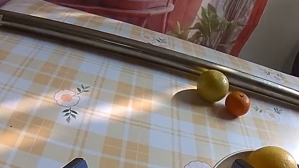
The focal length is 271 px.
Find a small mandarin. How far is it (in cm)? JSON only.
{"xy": [237, 103], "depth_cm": 37.6}
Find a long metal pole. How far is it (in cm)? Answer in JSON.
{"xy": [98, 35], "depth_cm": 40.0}
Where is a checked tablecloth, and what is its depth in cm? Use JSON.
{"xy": [19, 107], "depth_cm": 27.3}
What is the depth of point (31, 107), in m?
0.28
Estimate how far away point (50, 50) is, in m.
0.37
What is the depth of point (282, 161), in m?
0.25
